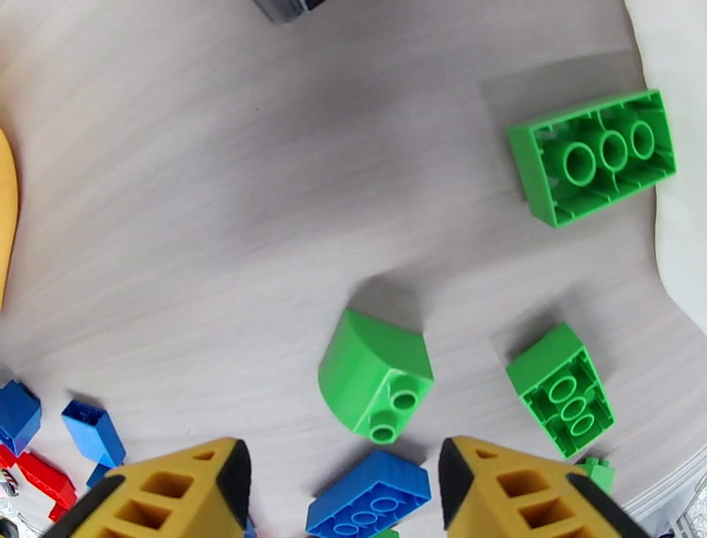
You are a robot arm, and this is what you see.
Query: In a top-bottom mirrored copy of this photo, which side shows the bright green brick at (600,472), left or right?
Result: right
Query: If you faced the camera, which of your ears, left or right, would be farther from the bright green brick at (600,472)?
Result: right
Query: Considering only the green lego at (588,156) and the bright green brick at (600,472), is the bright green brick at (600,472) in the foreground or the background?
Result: the background
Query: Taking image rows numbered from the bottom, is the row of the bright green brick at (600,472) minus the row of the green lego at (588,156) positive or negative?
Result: negative
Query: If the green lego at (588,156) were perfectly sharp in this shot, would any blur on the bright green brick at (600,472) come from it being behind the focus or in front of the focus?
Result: behind the focus
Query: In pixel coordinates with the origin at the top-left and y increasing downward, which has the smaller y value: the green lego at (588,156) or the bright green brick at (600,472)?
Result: the green lego
